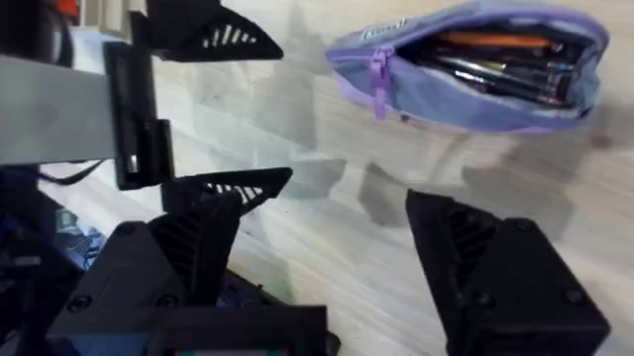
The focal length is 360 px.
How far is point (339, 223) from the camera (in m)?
0.414
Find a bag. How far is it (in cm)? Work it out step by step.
Position in the image: (410, 88)
Edges: (330, 62), (594, 69)
Apparent size = √((594 - 330)² + (69 - 62)²) = 264 px
Actual size ≈ 20.6 cm
Depth = focal length × actual size / apparent size = 360 × 20.6 / 264 = 28.1 cm
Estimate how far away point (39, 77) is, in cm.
20.1
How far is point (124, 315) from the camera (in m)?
0.104
